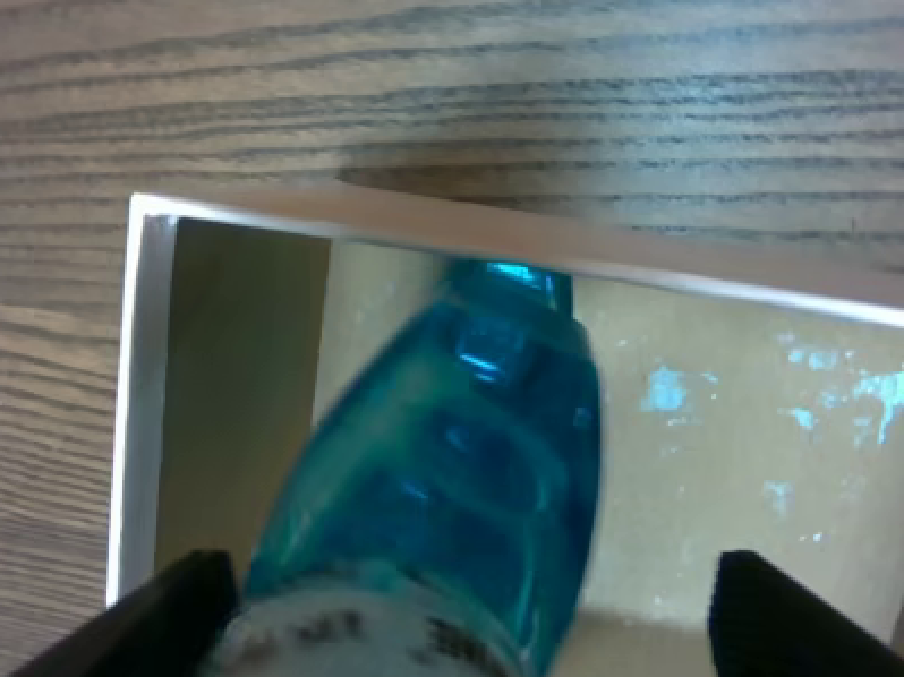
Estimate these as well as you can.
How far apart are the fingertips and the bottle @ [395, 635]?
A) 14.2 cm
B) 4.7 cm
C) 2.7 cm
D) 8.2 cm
C
